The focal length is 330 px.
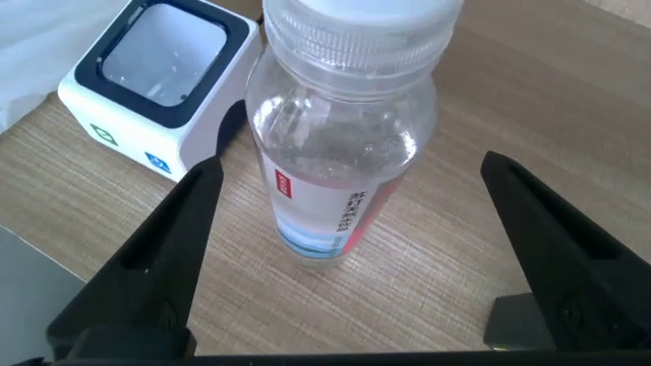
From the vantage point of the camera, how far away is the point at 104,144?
0.250m

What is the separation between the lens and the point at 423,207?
25.1cm

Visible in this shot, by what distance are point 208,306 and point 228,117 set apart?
0.423 feet

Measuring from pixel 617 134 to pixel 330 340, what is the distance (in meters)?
0.301

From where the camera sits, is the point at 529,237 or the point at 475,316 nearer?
the point at 529,237

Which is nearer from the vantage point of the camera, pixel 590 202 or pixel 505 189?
pixel 505 189

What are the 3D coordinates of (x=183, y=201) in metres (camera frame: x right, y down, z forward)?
(-0.041, 0.006, 0.096)

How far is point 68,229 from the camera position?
0.744 feet

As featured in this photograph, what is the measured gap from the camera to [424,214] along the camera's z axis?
249mm

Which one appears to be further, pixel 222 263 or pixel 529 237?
pixel 222 263

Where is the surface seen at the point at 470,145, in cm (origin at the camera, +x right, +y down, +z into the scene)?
(12.1, -3.0, 27.4)

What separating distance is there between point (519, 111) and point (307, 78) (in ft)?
0.928

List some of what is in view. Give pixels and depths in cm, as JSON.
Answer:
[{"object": "bottle", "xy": [341, 142], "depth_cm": 8.4}, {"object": "scanner", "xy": [153, 75], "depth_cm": 20.7}]

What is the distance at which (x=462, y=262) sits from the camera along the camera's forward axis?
0.778 feet

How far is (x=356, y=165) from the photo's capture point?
0.290 feet

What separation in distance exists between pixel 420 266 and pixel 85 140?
267 millimetres

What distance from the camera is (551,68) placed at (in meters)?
0.311

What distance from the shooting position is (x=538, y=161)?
27.3cm
